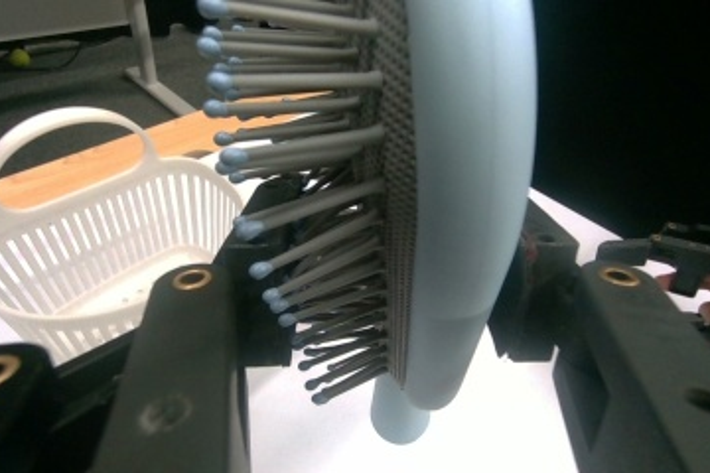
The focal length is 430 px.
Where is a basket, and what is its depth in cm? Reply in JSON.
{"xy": [64, 263], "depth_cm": 25.6}
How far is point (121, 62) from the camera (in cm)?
171.2
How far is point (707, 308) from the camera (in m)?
0.292
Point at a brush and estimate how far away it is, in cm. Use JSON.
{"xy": [442, 213], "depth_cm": 6.5}
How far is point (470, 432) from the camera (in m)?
0.289
